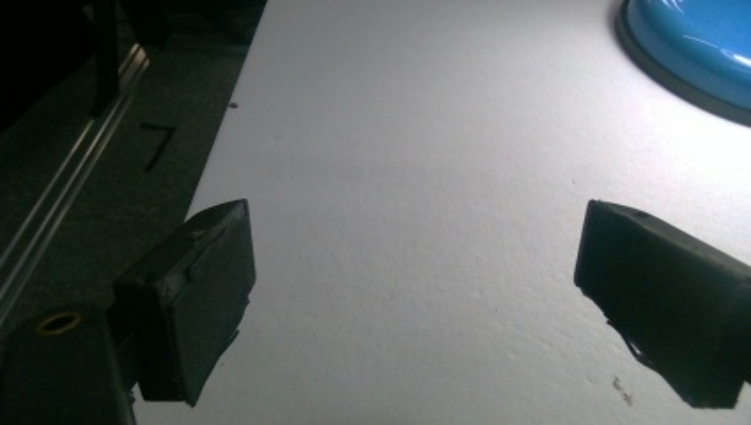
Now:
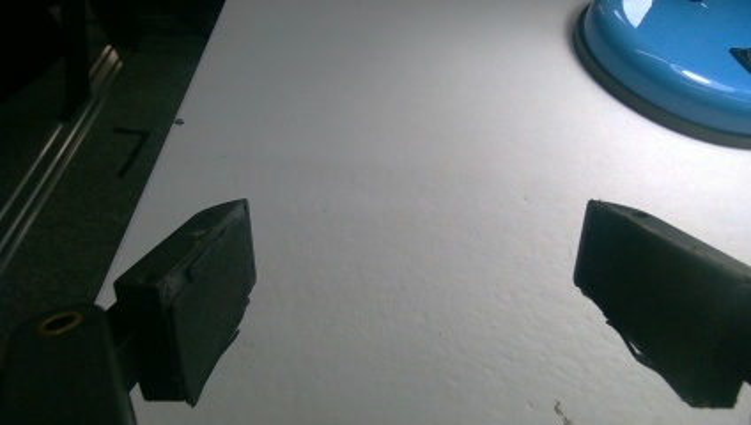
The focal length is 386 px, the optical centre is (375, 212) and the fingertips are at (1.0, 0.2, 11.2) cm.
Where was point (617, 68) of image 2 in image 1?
[663, 54]
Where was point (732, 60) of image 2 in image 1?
out of view
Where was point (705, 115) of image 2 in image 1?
out of view
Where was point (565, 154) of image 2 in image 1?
[613, 140]
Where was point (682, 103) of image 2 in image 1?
[733, 89]
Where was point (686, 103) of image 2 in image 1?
[736, 88]
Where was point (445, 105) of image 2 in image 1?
[489, 92]
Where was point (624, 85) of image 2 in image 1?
[670, 72]
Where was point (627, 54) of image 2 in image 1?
[675, 39]
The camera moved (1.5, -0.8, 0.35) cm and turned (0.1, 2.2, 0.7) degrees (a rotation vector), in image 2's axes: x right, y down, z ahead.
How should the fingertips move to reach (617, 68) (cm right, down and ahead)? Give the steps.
Match in image 1: (663, 54)
Lens distortion: small
Corrected for the turn = (663, 54) rotated by (-0.1, -2.2, -0.7) degrees = (639, 56)
Disparity in x = 639 - 617 = 22 px
Pixels from centre = 639 - 375 = 264 px
Depth = (focal length × move right - pixels from centre × move ahead) / disparity = (386 × 1.5 - 264 × 0.35) / 22 = (579 - 92.4) / 22 = 486.6 / 22 = 22.1 cm
Right of the camera ≈ 14.0 cm
Down from the camera ≈ -8.4 cm
From the fingertips = (right, down, depth) - fingertips = (14.0, -8.4, 22.1) - (1.0, 0.2, 11.2) = (13.0, -8.6, 10.9) cm
Would closing now pinch that exact spot? no
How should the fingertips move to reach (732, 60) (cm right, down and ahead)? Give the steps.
Match in image 1: out of view, so can't triangulate
Depth by eye ≈ 20.3 cm
Right of the camera ≈ 18.9 cm
Down from the camera ≈ -8.1 cm
From the fingertips = (right, down, depth) - fingertips = (18.9, -8.1, 20.3) - (1.0, 0.2, 11.2) = (17.9, -8.3, 9.1) cm
Would closing now pinch that exact spot? no
